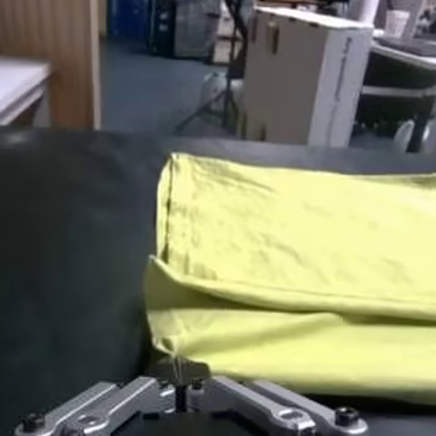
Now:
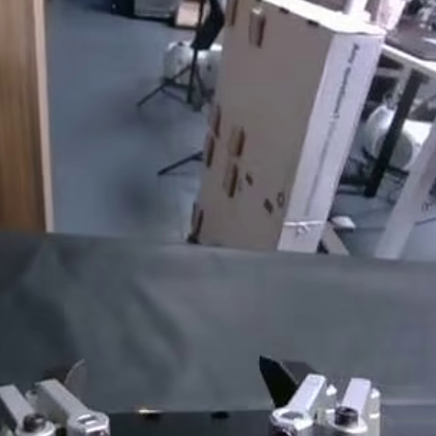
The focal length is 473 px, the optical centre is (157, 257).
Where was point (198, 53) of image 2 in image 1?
[231, 82]
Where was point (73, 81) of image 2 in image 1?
[118, 111]
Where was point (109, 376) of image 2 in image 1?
[142, 179]
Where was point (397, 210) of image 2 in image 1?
hidden
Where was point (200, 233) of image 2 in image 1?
hidden
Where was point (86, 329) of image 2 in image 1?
[129, 164]
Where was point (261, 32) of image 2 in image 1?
[276, 41]
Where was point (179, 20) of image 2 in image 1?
[216, 59]
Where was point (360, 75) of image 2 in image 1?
[355, 63]
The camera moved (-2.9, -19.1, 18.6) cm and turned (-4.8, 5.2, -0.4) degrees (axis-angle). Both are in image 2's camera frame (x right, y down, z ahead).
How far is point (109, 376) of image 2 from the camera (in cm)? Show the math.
Match in image 1: (142, 179)
Lens distortion: small
Corrected for the turn = (142, 179) rotated by (4.8, -5.2, 0.4) degrees = (99, 137)
Disparity in y = 137 − 376 = -239 px
Pixels from centre = 137 − 257 = -120 px
Depth = (focal length × move down − pixels from centre × move ahead) ÷ disparity = (473 × (-19.1) − (-120) × 18.6) ÷ (-239) = (-9034.3 − (-2232)) ÷ (-239) = -6802.3 ÷ (-239) = 28.5 cm
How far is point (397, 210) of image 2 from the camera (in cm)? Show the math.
Match in image 1: hidden, so can't triangulate
Depth by eye ≈ 145.4 cm
